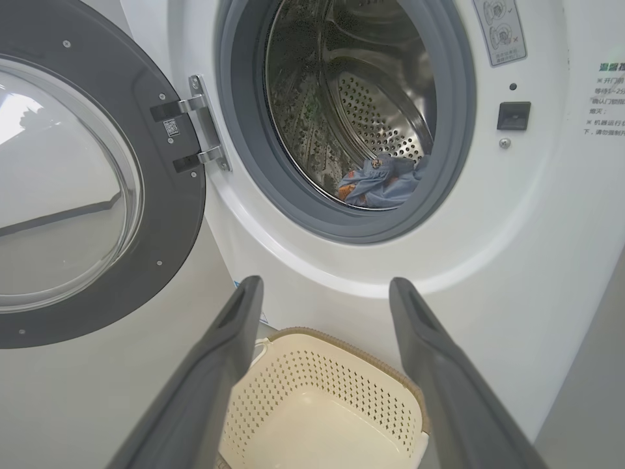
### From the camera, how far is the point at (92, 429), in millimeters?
570 mm

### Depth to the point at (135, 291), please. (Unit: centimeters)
49.5 cm

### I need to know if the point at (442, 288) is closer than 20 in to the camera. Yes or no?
Yes

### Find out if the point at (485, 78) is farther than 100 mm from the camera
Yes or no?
Yes

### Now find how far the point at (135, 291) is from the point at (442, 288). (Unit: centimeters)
44.9 cm

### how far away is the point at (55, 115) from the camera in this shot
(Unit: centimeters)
36.6 cm

